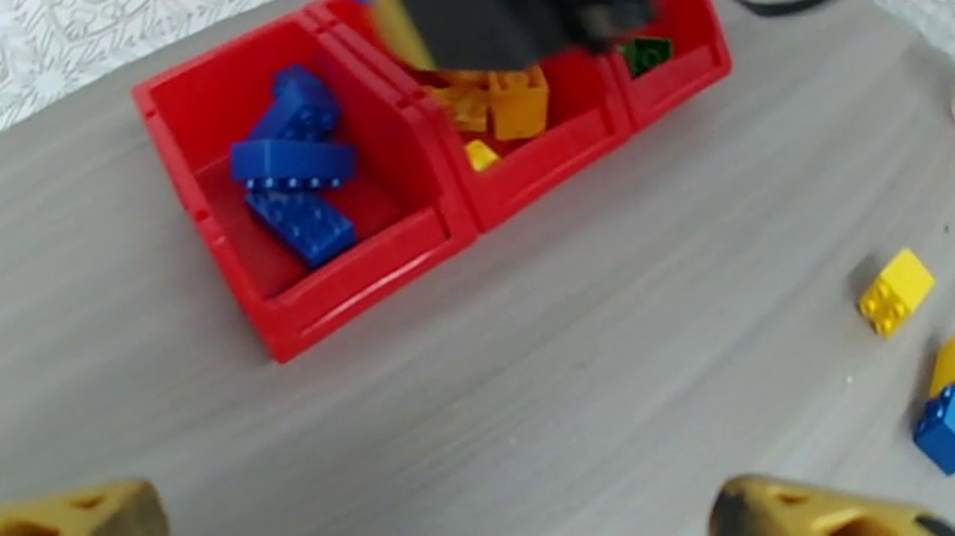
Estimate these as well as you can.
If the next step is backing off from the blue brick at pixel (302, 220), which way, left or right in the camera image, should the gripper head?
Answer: Right
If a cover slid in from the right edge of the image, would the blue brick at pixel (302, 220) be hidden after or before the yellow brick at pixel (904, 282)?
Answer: After
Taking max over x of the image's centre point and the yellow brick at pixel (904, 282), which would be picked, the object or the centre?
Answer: The object
